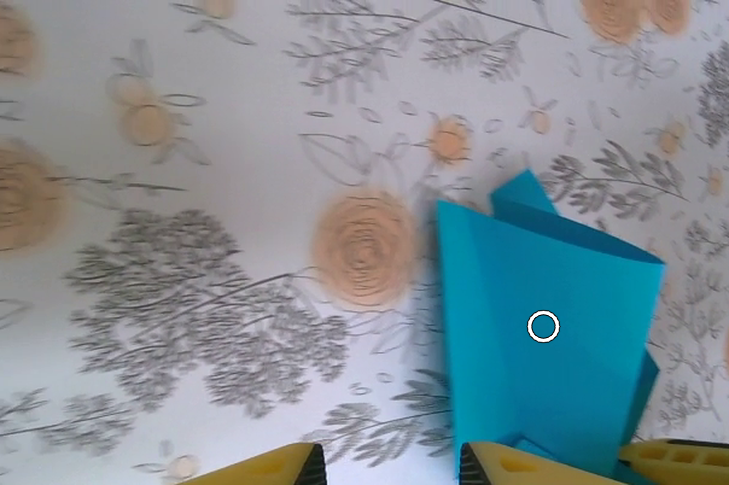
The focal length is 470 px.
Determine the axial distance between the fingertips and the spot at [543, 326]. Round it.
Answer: 8 cm.
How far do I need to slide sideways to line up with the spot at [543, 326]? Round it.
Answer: Right by 6 cm.
